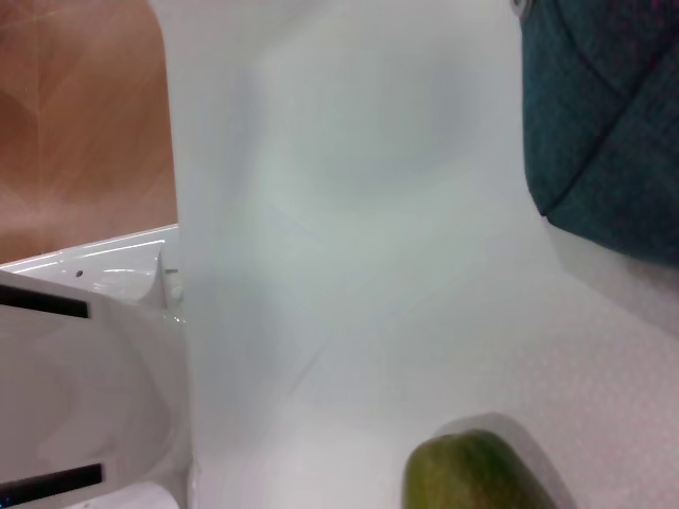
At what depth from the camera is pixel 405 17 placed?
229 mm

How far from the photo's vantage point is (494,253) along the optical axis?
0.207m

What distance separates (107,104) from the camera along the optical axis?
1.268m

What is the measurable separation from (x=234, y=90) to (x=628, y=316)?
0.161 m

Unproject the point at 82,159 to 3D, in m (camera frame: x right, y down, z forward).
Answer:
(-0.524, -0.193, 1.284)

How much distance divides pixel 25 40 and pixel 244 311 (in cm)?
132.9

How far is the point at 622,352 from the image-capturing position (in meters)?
0.192

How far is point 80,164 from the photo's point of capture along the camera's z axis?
128.4cm

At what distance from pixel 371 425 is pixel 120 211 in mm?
1145

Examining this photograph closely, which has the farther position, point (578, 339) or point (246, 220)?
point (246, 220)

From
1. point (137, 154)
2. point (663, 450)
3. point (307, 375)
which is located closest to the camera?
point (663, 450)

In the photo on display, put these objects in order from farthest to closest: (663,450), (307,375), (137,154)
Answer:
(137,154), (307,375), (663,450)

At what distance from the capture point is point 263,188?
0.239m

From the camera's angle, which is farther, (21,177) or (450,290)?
(21,177)

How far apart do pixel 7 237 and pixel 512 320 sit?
1352 mm

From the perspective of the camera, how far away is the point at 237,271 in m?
0.239

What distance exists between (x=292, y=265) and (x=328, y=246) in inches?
0.61

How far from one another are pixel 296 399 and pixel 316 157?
3.42 inches

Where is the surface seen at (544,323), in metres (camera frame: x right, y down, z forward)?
(0.061, 0.021, 0.200)

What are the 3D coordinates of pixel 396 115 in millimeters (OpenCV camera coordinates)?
(17, -50, 226)

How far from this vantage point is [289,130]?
0.239 metres

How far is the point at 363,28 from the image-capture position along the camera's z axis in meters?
0.235

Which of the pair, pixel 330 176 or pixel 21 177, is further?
pixel 21 177
